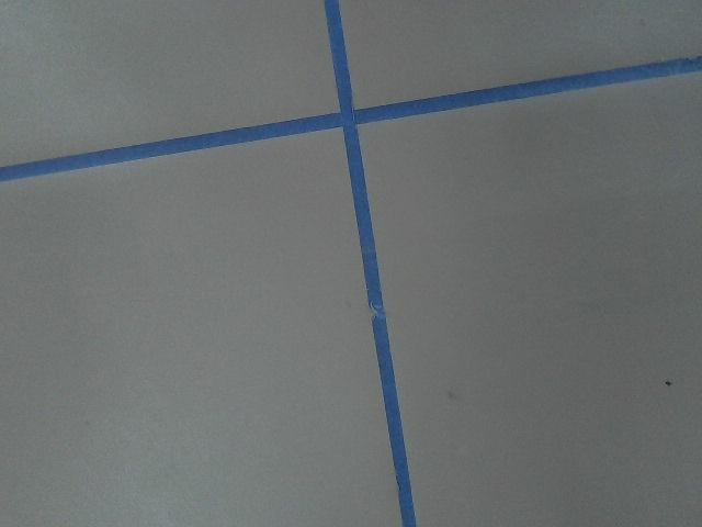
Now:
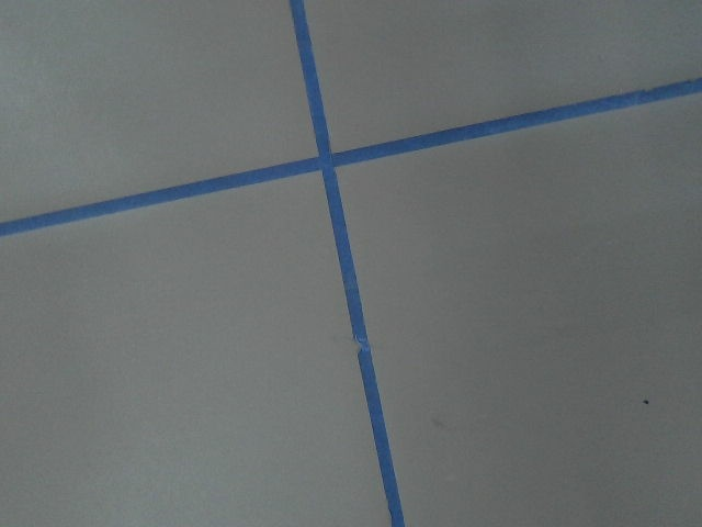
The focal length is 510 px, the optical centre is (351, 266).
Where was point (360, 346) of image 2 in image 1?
[375, 313]
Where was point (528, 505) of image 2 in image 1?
[538, 482]
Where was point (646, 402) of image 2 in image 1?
[668, 383]
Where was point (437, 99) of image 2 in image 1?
[468, 56]
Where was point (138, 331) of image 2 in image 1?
[143, 288]
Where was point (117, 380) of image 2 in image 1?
[120, 339]
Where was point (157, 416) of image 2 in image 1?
[160, 378]
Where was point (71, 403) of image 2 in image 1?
[71, 361]
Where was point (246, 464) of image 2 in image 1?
[251, 430]
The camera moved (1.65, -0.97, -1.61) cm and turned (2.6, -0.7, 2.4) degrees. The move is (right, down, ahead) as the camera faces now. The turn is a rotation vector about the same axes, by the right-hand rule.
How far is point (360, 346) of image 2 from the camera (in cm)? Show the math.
Match in image 1: (375, 313)
Lens distortion: small
Without the rotation = (375, 313) rotated by (-2.6, 0.7, -2.4) degrees = (384, 335)
Disparity in x = 384 - 360 = 24 px
Pixels from centre = 384 - 351 = 33 px
Depth = (focal length · move right - pixels from centre · move ahead) / disparity = (510 · 1.65 - 33 · (-1.61)) / 24 = (841.5 - (-53.13)) / 24 = 894.63 / 24 = 37.3 cm
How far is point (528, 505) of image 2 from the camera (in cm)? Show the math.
Match in image 1: (538, 482)
Lens distortion: small
Without the rotation = (538, 482) rotated by (-2.6, 0.7, -2.4) degrees = (559, 503)
Disparity in x = 559 - 528 = 31 px
Pixels from centre = 559 - 351 = 208 px
Depth = (focal length · move right - pixels from centre · move ahead) / disparity = (510 · 1.65 - 208 · (-1.61)) / 31 = (841.5 - (-334.88)) / 31 = 1176.38 / 31 = 37.9 cm
